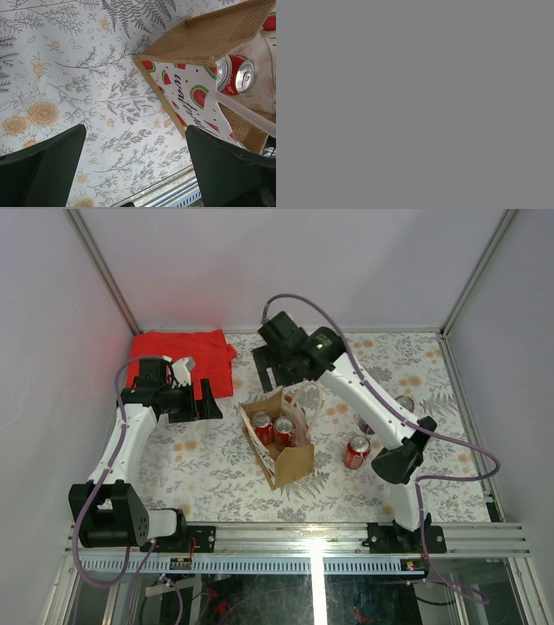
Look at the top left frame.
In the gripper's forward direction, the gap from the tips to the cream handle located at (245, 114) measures 11 mm.
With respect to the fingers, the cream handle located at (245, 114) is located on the right.
